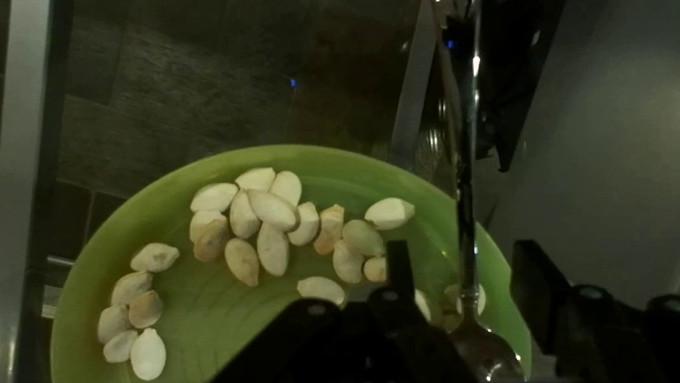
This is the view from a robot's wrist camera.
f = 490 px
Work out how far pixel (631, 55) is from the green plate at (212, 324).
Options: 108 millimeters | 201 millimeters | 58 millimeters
201 millimeters

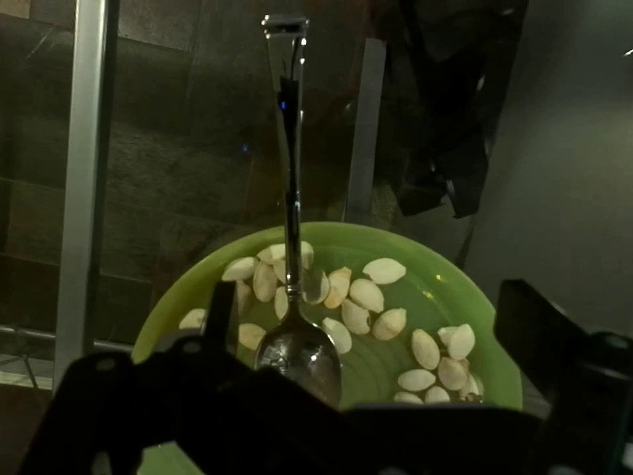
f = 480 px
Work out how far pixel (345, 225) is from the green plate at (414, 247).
31 millimeters

